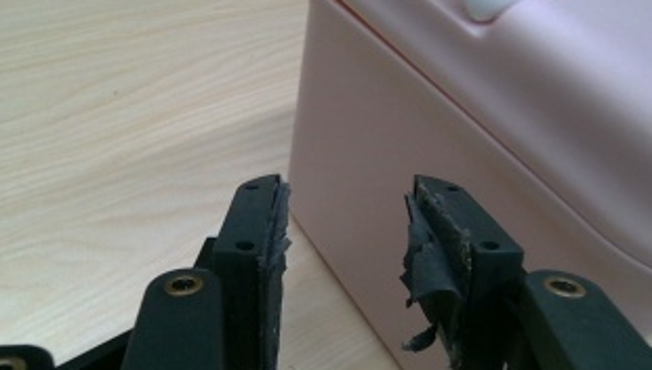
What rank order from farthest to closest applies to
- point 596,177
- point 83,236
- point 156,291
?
point 83,236 > point 596,177 > point 156,291

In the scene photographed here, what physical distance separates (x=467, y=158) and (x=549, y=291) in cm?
6.5

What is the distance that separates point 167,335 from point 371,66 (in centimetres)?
11.3

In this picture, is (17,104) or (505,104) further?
(17,104)

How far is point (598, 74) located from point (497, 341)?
6.4 centimetres

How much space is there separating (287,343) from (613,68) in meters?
0.16

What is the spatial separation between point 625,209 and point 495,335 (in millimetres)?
47

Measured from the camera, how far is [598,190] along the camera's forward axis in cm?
10.4

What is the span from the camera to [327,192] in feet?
0.67

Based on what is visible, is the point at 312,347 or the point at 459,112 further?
the point at 312,347

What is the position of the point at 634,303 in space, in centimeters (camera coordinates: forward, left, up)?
(10.9, -7.2, -2.8)

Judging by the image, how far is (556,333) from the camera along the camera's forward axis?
6.1 centimetres

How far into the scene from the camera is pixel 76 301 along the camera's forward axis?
7.79 inches

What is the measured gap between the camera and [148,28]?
346mm

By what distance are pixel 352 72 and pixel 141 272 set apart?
137 millimetres

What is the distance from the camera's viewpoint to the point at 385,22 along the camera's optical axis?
0.14 metres

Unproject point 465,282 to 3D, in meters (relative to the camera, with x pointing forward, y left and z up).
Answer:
(0.078, -0.024, -0.017)

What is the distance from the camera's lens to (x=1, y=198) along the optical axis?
226mm

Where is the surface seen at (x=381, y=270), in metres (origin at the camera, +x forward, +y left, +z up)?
(0.189, -0.023, -0.035)

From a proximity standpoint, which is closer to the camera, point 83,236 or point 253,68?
point 83,236

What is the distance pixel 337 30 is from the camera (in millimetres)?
156

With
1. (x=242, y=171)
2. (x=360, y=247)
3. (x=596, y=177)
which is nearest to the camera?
(x=596, y=177)

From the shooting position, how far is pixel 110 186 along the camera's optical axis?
24.2 cm
